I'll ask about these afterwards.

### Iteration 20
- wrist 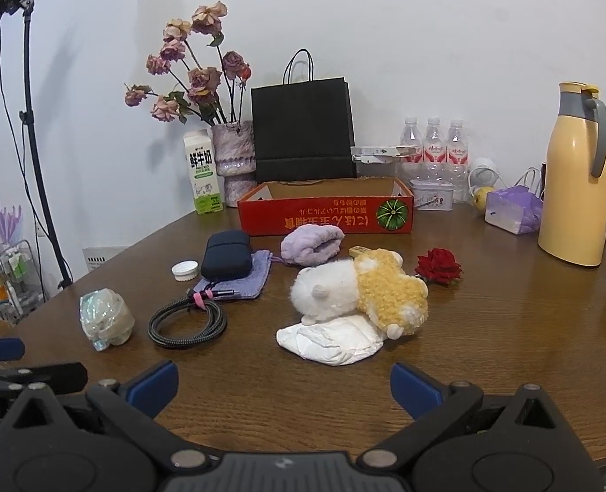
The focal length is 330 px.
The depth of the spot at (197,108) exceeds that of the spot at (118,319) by 54.0 centimeters.
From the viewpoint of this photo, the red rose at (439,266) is 38.7 centimeters away.
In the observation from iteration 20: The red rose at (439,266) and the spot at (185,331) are 31.6 centimeters apart.

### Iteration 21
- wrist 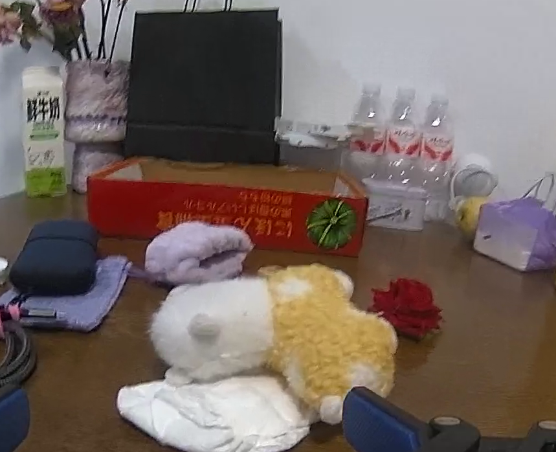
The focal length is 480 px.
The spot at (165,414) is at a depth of 21.6 centimeters.
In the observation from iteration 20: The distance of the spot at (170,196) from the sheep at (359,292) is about 94.7 centimeters.
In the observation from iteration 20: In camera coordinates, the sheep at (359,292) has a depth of 30.7 centimeters.
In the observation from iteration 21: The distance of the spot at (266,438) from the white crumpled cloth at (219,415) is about 2.5 centimeters.
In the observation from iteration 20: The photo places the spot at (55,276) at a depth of 141.3 centimeters.
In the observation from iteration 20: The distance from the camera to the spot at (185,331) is 33.6 centimeters.
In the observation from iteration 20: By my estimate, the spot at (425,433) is 6.0 centimeters from the camera.
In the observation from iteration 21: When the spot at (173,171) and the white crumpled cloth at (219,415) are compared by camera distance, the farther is the spot at (173,171).
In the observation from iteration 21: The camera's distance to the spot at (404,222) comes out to 73.4 centimeters.
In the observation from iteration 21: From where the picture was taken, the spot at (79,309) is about 33.5 centimeters away.
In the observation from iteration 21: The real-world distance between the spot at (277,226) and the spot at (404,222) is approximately 27.5 centimeters.
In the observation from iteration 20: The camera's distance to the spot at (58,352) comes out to 29.9 centimeters.
